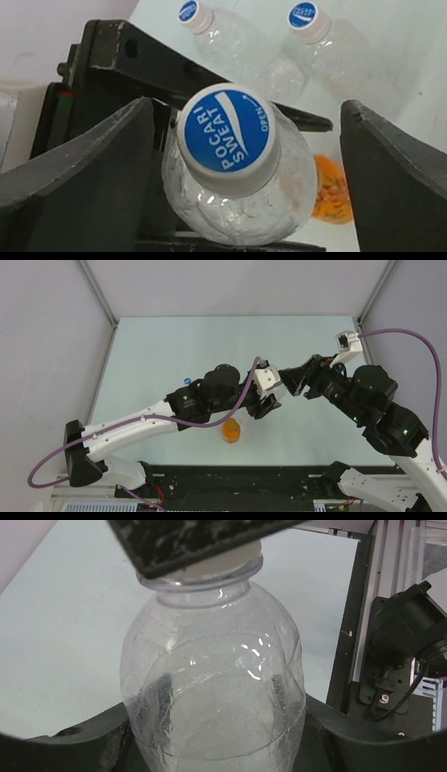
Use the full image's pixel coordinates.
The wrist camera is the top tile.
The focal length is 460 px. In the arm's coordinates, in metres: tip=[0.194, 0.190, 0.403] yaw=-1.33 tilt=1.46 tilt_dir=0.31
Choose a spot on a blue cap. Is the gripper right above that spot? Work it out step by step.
Blue cap: pixel (190, 13)
Going straight down, the gripper lands at: (245, 110)
Offset right in the image ≈ -0.177 m
Offset up in the image ≈ 0.219 m
Image right, in the arm's axes = (cos(yaw), sin(yaw)) = (cos(-1.33), sin(-1.33)) = (0.238, -0.971)
Image up, in the arm's axes = (-sin(yaw), cos(yaw)) = (0.971, 0.238)
Move = offset right * image right + offset up * image up = -0.177 * (0.238, -0.971) + 0.219 * (0.971, 0.238) = (0.171, 0.224) m
New position = tip + move = (0.194, 0.190) + (0.171, 0.224) = (0.365, 0.414) m
Distance to move = sqrt(0.171^2 + 0.224^2) = 0.282 m
Lined up (within 0.02 m)? 0.282 >= 0.02, so no
